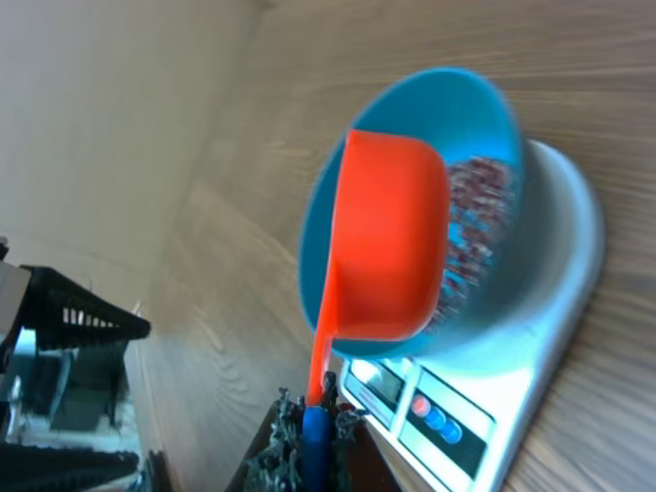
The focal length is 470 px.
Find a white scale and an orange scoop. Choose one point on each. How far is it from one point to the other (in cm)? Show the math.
White scale: at (451, 399), depth ≈ 28.6 cm
Orange scoop: at (391, 221), depth ≈ 11.5 cm
Gap across the image ≈ 11.4 cm
Depth gap = 28.6 - 11.5 = 17.1 cm
Distance = √(gap across the image² + depth gap²) = √(11.4² + 17.1²) = 20.6 cm
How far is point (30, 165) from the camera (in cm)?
80.0
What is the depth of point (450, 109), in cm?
28.1
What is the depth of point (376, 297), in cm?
11.7
